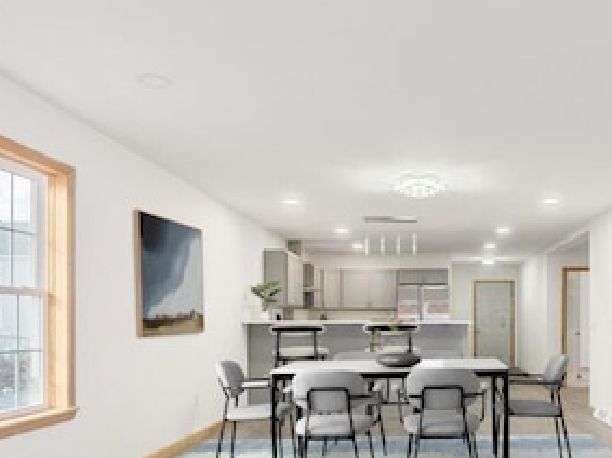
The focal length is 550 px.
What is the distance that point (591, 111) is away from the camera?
10.4ft

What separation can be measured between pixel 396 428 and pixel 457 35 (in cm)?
416

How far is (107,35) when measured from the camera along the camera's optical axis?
111 inches

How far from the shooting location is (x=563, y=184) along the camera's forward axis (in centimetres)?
478

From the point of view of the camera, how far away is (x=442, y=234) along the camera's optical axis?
7.80m

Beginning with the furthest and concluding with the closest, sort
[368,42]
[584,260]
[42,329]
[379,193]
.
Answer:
[584,260], [379,193], [42,329], [368,42]

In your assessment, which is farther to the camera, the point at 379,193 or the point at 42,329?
the point at 379,193

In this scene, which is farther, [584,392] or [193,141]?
[584,392]

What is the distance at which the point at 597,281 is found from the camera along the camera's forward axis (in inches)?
247

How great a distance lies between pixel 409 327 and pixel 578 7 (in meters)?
2.65

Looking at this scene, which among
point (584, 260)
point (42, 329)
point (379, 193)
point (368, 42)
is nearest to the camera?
point (368, 42)

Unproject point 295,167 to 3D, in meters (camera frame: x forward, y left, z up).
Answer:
(4.73, 0.03, 0.47)

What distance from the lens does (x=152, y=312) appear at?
4695 mm

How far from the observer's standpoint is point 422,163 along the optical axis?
437 cm

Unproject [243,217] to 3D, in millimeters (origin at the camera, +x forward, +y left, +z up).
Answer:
(6912, 650, 92)

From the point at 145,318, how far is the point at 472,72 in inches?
122

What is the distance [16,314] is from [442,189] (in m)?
3.30

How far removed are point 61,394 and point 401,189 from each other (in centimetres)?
284

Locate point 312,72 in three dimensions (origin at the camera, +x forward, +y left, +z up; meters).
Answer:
(2.97, -0.08, 0.76)

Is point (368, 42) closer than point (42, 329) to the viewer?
Yes

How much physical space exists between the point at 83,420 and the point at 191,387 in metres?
1.58

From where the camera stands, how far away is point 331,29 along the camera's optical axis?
2.55 metres

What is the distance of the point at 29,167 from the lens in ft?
12.1
